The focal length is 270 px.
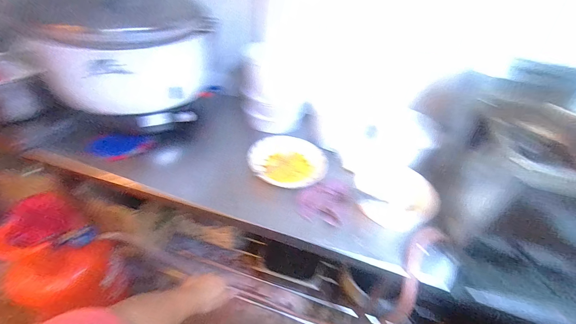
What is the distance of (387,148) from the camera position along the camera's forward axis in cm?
92.4

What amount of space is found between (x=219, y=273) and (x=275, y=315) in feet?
1.05

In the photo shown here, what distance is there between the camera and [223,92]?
101.6 cm

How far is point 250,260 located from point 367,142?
76.6 centimetres

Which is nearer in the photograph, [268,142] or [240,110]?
[268,142]

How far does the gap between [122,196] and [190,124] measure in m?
0.39

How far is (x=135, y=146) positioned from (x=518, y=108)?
1.17m

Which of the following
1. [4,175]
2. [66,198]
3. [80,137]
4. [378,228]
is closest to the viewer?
[378,228]

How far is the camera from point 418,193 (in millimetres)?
783

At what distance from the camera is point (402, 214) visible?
2.380 feet

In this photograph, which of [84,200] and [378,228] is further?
[84,200]

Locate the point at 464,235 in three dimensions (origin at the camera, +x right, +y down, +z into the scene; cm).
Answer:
(43.6, 18.2, 65.5)

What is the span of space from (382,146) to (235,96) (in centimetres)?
57.7

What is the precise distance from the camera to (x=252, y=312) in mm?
1196

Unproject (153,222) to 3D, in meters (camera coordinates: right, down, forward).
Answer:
(-0.564, 0.256, 1.115)

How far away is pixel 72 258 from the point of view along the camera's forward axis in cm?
91.3

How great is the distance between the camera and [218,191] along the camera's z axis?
3.854ft

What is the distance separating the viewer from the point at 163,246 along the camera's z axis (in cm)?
116.5

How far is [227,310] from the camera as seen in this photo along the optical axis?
1177 mm

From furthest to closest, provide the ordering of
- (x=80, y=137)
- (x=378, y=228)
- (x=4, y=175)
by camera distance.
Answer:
(x=4, y=175)
(x=80, y=137)
(x=378, y=228)

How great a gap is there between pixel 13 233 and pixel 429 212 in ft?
4.15

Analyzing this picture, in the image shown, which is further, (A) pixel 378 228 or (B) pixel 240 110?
(B) pixel 240 110

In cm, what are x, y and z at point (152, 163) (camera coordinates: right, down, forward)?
(-48.6, 0.4, 95.6)
